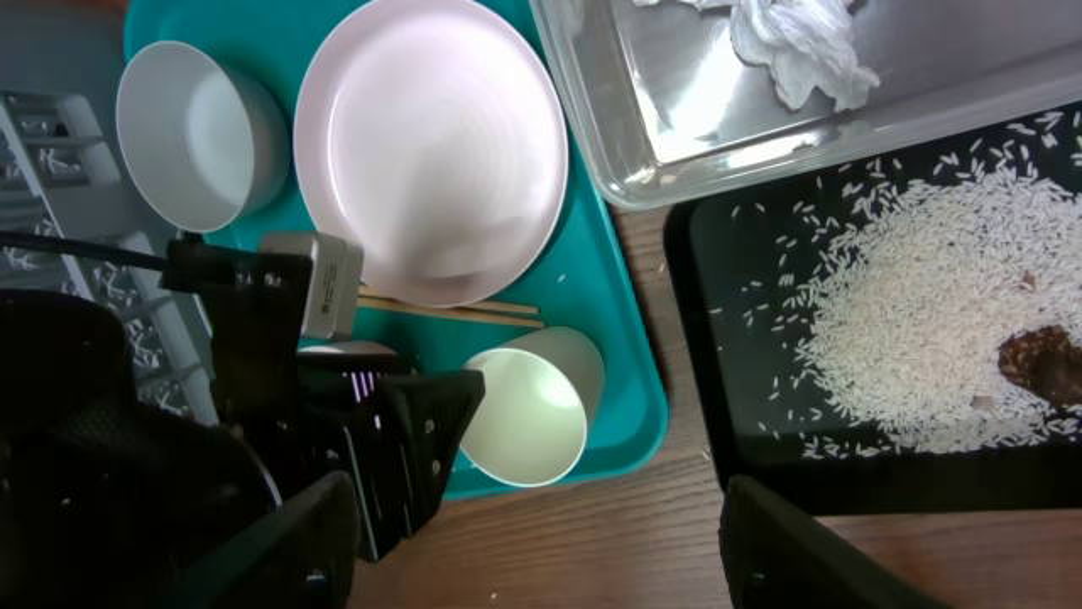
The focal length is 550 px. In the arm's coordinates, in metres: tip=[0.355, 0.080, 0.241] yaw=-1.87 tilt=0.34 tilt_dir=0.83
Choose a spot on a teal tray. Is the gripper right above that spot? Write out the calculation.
Teal tray: at (261, 34)
Where the gripper would land: (665, 252)
Error right in the image ≈ -0.274 m
Error up in the image ≈ 0.128 m
Image right, in the arm's axes = (cos(yaw), sin(yaw)) = (cos(-1.87), sin(-1.87)) = (-0.295, -0.956)
Image up, in the arm's axes = (-sin(yaw), cos(yaw)) = (0.956, -0.295)
Move = error right × image right + error up × image up = -0.274 × (-0.295, -0.956) + 0.128 × (0.956, -0.295) = (0.203, 0.224) m
New position = tip + move = (0.355, 0.080) + (0.203, 0.224) = (0.558, 0.304) m
Distance to move = √(0.203² + 0.224²) = 0.302 m
Lined up (within 0.02 m)? 0.302 ≥ 0.02, so no
